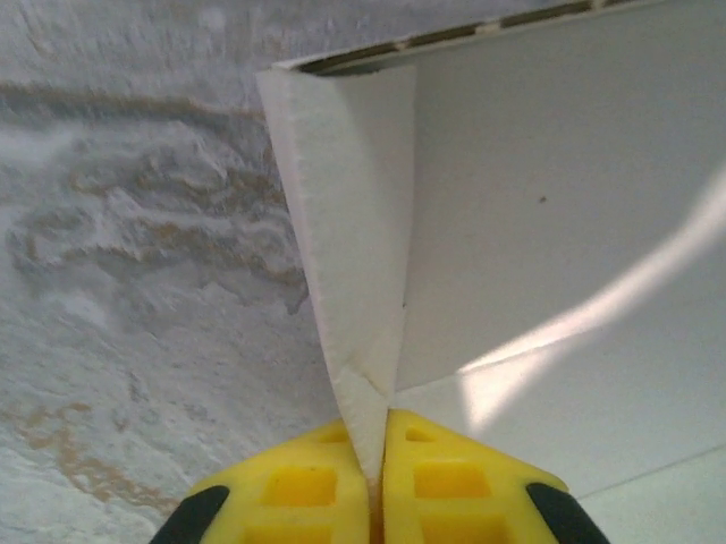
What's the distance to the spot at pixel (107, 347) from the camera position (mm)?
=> About 144 mm
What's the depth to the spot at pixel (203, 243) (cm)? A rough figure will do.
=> About 15 cm
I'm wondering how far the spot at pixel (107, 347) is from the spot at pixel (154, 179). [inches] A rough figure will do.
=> About 2 in
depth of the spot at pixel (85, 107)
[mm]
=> About 160 mm
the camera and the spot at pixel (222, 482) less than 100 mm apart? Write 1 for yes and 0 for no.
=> 1
